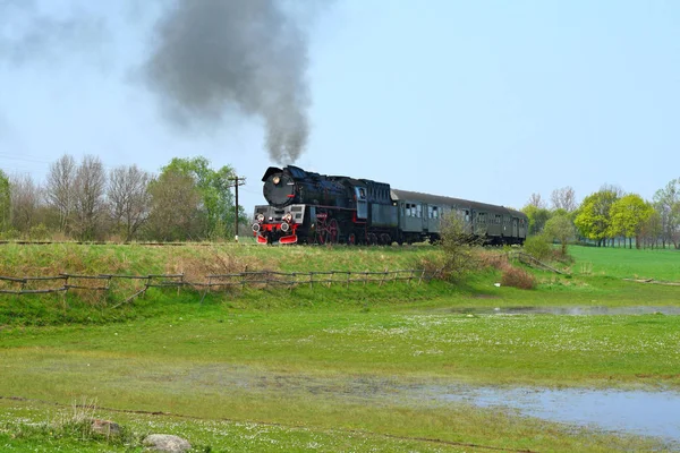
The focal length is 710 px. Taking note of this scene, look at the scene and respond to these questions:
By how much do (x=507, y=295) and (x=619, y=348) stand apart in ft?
93.8

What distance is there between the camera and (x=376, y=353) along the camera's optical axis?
81.4 ft

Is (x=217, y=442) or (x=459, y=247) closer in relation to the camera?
(x=217, y=442)

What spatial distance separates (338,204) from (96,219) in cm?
3557

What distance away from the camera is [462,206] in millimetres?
72250

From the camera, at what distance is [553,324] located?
3081cm

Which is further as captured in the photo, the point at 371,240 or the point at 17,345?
the point at 371,240

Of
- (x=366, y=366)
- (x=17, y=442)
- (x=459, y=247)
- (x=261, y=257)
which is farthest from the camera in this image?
(x=459, y=247)

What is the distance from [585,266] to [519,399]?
61.5m

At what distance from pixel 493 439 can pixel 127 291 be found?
887 inches

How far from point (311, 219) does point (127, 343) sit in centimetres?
2336

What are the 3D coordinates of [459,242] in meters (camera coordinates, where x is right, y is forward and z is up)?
(8.92, 53.25, -1.23)

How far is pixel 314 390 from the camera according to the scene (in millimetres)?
18641

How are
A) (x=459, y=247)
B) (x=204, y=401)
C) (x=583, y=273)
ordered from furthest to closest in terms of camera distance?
1. (x=583, y=273)
2. (x=459, y=247)
3. (x=204, y=401)

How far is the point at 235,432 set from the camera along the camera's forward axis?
13.5 m

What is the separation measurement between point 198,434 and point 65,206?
69.4m

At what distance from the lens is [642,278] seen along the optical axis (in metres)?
66.7

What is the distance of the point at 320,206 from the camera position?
49.7 m

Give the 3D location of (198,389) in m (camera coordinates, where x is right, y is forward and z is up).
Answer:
(-3.64, 18.41, -4.19)

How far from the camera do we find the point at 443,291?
167 feet

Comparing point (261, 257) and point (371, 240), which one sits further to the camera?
point (371, 240)

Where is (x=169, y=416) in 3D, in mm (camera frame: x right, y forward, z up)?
(-3567, 14922, -3969)

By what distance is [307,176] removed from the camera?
164 feet
